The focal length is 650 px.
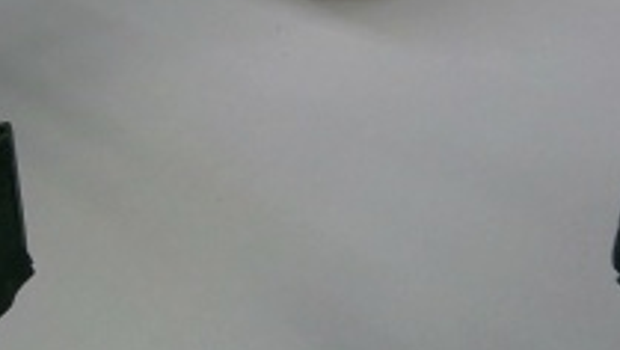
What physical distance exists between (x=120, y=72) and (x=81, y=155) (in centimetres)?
5.0

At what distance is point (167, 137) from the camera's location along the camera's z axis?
238 millimetres

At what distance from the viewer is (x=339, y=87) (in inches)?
9.61

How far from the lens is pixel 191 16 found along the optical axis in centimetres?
29.4

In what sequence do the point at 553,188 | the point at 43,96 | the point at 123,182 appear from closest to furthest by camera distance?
the point at 553,188, the point at 123,182, the point at 43,96

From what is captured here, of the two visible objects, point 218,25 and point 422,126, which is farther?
point 218,25

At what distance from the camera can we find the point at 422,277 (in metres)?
0.184

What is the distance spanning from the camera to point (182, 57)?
0.272m

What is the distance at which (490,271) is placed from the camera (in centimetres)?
18.2

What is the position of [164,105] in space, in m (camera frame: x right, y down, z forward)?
(-0.058, -0.028, 0.251)

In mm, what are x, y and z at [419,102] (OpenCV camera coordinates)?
(39, -26, 232)

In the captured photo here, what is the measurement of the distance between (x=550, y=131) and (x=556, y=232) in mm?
41

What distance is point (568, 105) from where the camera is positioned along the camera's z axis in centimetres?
22.2

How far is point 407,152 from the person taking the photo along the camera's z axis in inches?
8.53

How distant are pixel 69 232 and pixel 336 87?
0.109m

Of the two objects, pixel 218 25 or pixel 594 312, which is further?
pixel 218 25

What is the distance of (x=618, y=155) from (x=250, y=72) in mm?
134

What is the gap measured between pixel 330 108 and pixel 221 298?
84mm

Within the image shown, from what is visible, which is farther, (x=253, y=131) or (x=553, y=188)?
(x=253, y=131)

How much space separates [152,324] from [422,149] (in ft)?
0.333

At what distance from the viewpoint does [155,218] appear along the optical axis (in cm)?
21.1

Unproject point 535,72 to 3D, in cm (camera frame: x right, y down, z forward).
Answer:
(8.0, -3.7, 23.5)

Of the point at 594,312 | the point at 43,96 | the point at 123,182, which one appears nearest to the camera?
the point at 594,312
